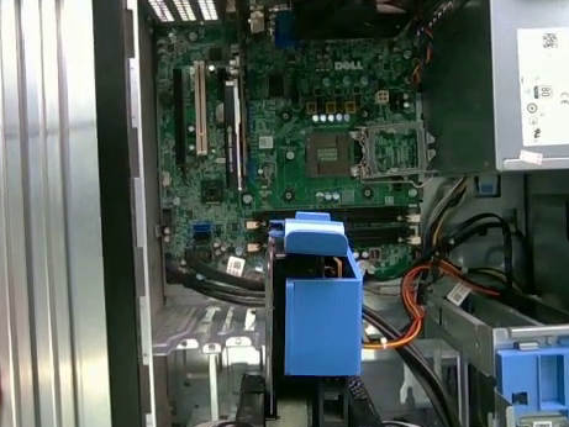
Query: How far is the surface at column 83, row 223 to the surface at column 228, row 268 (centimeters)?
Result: About 17.4 centimetres.
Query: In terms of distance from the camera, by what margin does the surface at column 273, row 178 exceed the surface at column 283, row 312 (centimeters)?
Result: About 33.1 centimetres.
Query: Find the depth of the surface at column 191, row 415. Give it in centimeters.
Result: About 47.6 centimetres.
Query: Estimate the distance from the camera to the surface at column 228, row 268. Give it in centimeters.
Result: About 39.1 centimetres.
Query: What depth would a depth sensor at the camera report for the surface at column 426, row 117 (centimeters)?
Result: About 45.6 centimetres.
